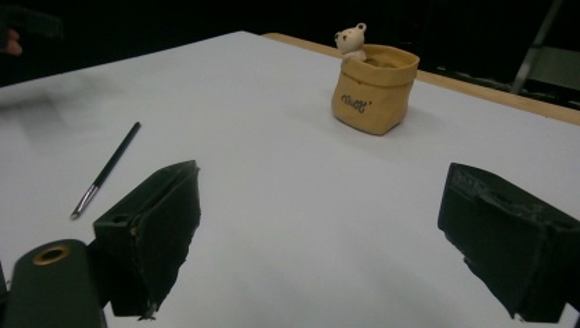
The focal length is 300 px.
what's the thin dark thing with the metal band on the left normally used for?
painting

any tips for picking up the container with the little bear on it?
Grip it gently around the body and keep clear of the bear figure on the rim.

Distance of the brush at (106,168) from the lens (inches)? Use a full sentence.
The brush at (106,168) sits 11.2 in from the camera.

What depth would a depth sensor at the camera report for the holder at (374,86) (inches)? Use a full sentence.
The estimated depth of the holder at (374,86) from the camera is 11.6 in.

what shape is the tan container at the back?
It's a rounded, sack-like pot with an open top and a folded rim.

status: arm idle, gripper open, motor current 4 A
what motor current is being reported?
The motor current is 4 A.

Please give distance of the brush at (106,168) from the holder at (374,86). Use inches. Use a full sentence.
Measured in 3D, the distance from the brush at (106,168) to the holder at (374,86) is 10.8 in.

